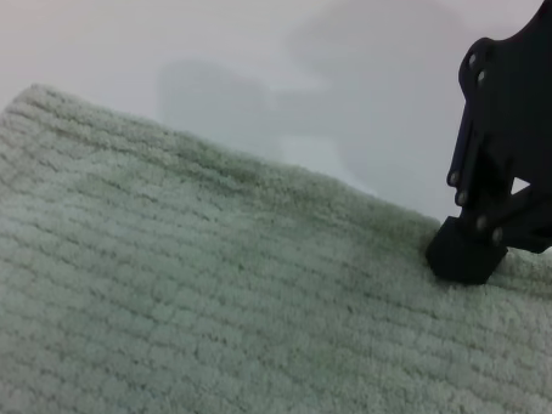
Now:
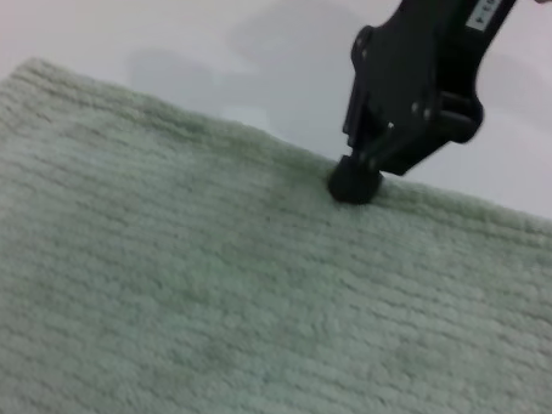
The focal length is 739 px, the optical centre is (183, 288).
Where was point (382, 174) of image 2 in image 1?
[509, 249]
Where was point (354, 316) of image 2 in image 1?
out of view
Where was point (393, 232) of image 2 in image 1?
[526, 328]
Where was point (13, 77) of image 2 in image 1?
[10, 112]
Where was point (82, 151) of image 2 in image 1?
[97, 213]
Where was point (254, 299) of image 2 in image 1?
out of view
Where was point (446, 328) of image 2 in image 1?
out of view
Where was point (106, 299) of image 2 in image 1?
out of view
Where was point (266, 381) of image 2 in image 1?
out of view
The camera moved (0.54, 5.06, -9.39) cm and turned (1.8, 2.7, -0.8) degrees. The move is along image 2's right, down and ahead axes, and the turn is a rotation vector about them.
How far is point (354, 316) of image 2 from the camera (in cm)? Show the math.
In image 1: out of view, so can't triangulate
Depth ≈ 32.3 cm
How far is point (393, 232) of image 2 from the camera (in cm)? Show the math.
In image 1: (526, 328)
Lens distortion: small
Without the rotation = (526, 328) rotated by (-1.8, -2.7, 0.8) degrees = (485, 355)
Disparity in y = 355 − 232 = 123 px
Pixels from centre = 355 − 288 = 67 px
Depth = (focal length × move down − pixels from centre × move ahead) / disparity = (739 × 5.06 − 67 × (-9.39)) / 123 = (3739.34 − (-629.13)) / 123 = 4368.47 / 123 = 35.5 cm
